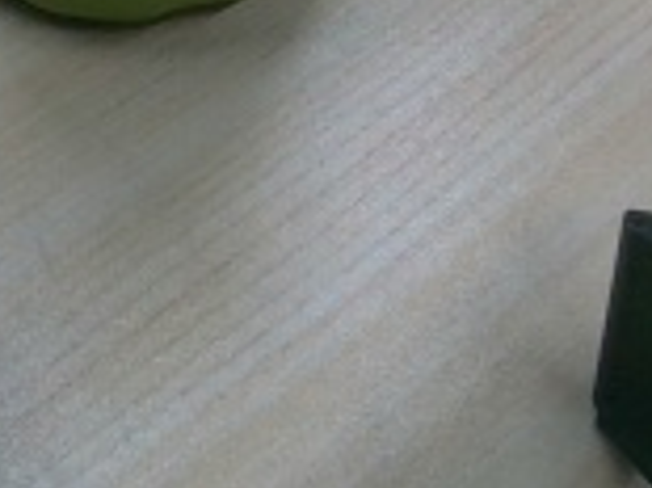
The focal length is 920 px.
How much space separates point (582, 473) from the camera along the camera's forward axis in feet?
0.35

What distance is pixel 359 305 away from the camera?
0.11 meters

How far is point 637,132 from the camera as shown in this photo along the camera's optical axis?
13.0 centimetres

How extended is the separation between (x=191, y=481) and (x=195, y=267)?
0.083 feet

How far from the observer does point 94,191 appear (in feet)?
0.37

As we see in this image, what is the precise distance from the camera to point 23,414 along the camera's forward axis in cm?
9.9

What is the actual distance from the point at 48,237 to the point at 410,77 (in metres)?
0.05

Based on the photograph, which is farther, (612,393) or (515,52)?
(515,52)

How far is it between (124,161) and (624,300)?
59mm

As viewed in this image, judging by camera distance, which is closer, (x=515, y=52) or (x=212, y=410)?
(x=212, y=410)

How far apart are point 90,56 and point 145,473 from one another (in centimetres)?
5.6

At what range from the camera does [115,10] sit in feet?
0.38

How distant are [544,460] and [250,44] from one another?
6.4 cm

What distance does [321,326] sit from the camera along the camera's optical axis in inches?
4.32

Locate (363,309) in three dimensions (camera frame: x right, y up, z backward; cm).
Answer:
(0.4, -0.8, -11.2)

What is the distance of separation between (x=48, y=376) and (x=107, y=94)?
0.04m

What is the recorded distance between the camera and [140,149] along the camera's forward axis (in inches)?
4.55

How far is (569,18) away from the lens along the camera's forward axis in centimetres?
13.7

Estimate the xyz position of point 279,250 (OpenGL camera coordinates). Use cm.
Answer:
(-0.6, -0.1, -11.3)

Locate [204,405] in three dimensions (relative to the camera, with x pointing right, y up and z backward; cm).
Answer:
(-1.4, -1.8, -10.3)
